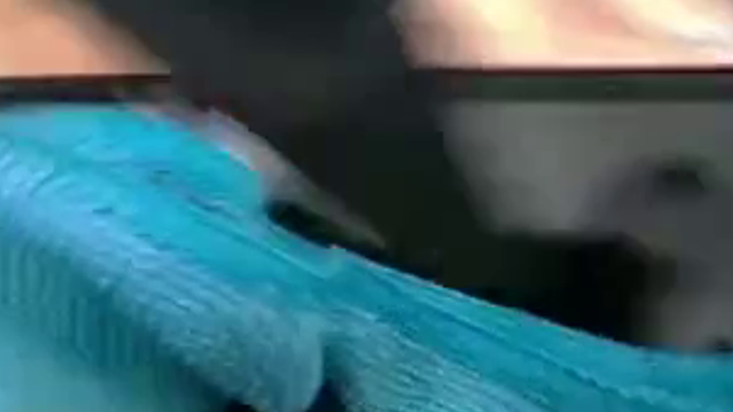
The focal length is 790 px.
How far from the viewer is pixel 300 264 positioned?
0.100m

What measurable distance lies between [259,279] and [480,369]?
0.100ft

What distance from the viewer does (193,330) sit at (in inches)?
3.50

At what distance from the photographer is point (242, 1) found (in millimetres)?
108

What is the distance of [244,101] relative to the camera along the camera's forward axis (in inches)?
4.21

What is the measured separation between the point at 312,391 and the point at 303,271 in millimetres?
15

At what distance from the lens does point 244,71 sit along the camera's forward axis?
10.7 cm

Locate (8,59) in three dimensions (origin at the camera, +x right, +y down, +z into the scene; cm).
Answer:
(-11.6, -4.9, 24.8)

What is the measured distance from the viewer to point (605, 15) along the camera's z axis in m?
0.448

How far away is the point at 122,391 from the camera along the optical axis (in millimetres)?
89

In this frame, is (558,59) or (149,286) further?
(558,59)

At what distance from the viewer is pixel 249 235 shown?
100mm

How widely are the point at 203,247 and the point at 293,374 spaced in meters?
0.019

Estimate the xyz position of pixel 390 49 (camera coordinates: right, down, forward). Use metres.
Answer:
(0.003, -0.020, 0.107)

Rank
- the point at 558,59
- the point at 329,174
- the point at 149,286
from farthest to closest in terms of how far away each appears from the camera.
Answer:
1. the point at 558,59
2. the point at 329,174
3. the point at 149,286

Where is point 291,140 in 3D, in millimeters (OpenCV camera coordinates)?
(-10, -9, 108)

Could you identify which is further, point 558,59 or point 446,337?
point 558,59

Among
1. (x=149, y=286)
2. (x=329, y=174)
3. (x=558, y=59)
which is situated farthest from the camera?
(x=558, y=59)

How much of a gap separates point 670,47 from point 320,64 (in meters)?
0.373

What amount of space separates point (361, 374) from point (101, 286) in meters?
0.033

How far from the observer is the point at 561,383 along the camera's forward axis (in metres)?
0.106
